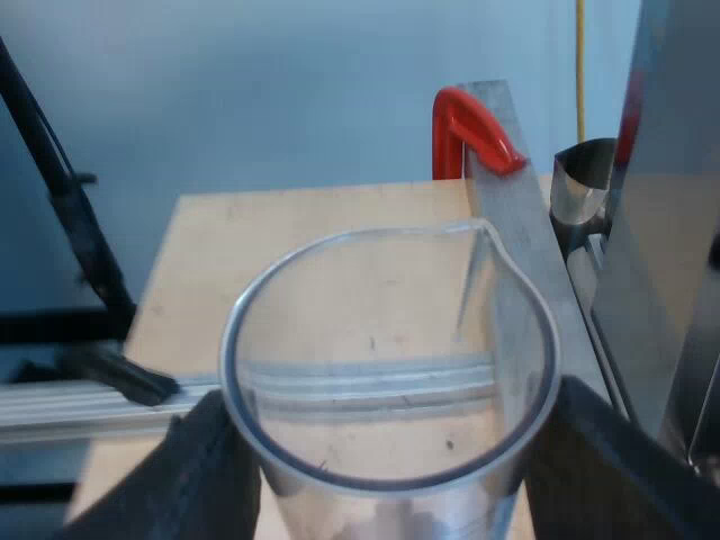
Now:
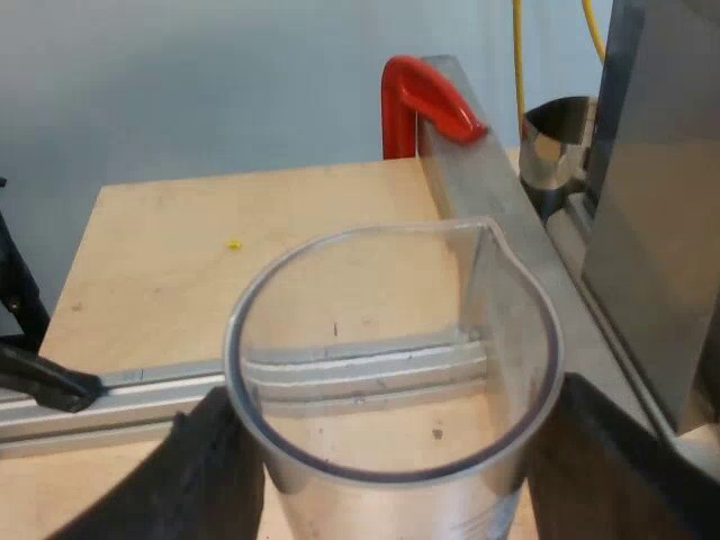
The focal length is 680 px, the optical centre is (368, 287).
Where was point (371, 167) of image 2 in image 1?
[419, 187]
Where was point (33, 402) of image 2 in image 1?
[120, 396]
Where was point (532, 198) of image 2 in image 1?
[558, 234]
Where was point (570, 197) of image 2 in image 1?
[590, 236]
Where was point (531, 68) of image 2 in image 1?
[593, 72]
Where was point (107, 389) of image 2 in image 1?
[180, 387]
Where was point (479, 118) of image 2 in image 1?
[519, 150]
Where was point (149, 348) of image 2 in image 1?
[215, 350]
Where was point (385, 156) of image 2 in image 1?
[434, 175]
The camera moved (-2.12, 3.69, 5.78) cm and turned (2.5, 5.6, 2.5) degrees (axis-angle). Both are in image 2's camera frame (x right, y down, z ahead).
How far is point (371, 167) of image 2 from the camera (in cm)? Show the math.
Match in image 1: (419, 187)
Lens distortion: small
Corrected for the turn = (419, 187) rotated by (-2.5, -5.6, -2.5) degrees = (349, 217)
Shift in y = 217 - 167 = 50 px
Pixels from centre = 217 - 287 = -70 px
Depth = (focal length * move down - pixels from centre * move ahead) / shift = (680 * 3.69 - (-70) * 5.78) / 50 = (2509.2 - (-404.6)) / 50 = 2913.8 / 50 = 58.3 cm
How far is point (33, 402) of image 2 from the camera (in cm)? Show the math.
Match in image 1: (120, 396)
Lens distortion: small
Corrected for the turn = (120, 396) rotated by (-2.5, -5.6, -2.5) degrees = (45, 445)
Shift in y = 445 - 402 = 43 px
Pixels from centre = 445 - 287 = 158 px
Depth = (focal length * move down - pixels from centre * move ahead) / shift = (680 * 3.69 - 158 * 5.78) / 43 = (2509.2 - 913.24) / 43 = 1595.96 / 43 = 37.1 cm
